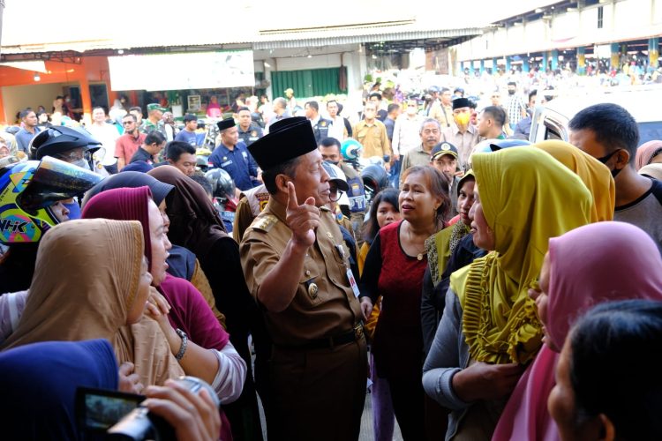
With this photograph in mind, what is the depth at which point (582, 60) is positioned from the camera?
35688 millimetres

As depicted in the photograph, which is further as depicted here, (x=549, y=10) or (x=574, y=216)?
(x=549, y=10)

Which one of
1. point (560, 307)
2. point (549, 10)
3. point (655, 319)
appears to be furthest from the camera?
point (549, 10)

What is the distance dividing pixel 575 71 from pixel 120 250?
38.9m

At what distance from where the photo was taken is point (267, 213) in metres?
3.13

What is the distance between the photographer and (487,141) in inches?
154

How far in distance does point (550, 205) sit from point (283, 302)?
1.22 meters

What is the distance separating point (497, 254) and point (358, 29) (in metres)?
18.3

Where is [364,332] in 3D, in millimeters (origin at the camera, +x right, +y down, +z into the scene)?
(183, 606, 3469)

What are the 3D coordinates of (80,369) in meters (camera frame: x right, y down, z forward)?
(-0.52, 0.31, 1.33)

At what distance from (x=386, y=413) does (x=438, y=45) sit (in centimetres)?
2406

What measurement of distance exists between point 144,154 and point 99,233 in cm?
725

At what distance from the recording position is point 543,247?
2020 millimetres

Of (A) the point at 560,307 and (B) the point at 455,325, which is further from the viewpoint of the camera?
(B) the point at 455,325

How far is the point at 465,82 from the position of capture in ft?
109

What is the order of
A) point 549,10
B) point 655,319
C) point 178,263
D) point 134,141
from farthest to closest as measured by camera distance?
1. point 549,10
2. point 134,141
3. point 178,263
4. point 655,319

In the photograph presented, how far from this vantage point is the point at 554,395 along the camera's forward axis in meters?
1.32

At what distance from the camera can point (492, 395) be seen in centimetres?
206

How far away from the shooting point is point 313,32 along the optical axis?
19.5 meters

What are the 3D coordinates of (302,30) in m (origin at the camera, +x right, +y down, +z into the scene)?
(-0.87, -5.76, 19.53)

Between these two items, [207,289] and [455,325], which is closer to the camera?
[455,325]

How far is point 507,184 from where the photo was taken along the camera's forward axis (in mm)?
2084

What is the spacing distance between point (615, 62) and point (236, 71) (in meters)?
21.9
